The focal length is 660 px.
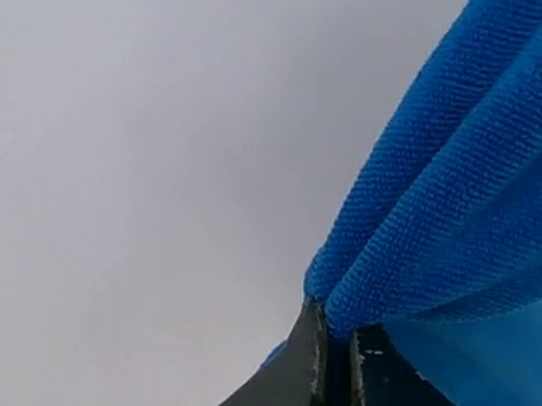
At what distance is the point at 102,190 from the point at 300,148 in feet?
0.47

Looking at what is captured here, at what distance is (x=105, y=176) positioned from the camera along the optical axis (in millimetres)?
471

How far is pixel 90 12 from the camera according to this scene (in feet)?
1.32

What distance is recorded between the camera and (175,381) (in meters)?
0.63

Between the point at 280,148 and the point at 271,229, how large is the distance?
0.08 metres

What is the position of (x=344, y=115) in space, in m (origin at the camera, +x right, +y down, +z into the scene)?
(0.056, -0.066, 0.490)

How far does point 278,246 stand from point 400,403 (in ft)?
1.54

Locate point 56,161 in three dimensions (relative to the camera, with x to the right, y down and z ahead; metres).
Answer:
(-0.140, -0.028, 0.455)

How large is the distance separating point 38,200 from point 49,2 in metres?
0.14

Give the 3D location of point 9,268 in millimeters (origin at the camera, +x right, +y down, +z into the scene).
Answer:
(-187, 47, 498)

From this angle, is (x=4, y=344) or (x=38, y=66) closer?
(x=38, y=66)

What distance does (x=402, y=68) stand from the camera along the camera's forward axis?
0.48 metres

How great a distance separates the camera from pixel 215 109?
460 mm

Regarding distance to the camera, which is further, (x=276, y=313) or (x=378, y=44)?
(x=276, y=313)

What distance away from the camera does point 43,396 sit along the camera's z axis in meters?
0.59

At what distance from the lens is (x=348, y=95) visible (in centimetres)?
47.9

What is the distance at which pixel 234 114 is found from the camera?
1.531ft

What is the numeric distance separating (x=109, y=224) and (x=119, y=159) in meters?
0.06

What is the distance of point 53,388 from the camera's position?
0.59 m

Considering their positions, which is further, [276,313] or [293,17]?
[276,313]

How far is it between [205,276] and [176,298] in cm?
3.2
